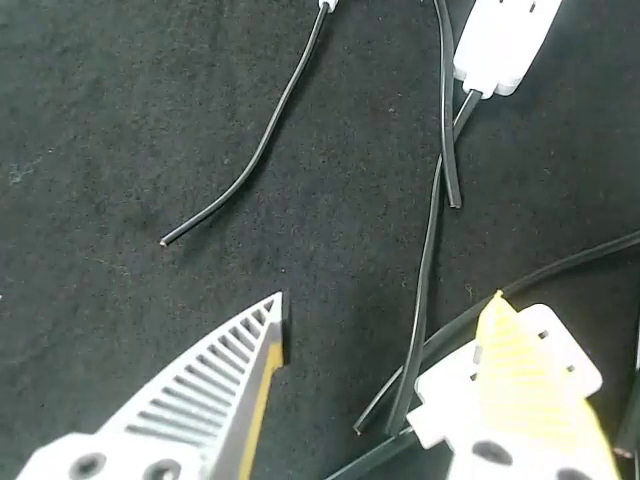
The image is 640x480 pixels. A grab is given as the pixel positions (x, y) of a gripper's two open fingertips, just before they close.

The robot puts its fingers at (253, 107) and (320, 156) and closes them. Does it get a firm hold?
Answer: No

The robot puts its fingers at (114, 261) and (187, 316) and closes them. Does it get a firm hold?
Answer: No

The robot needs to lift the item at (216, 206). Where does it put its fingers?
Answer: [[210, 174], [262, 209]]

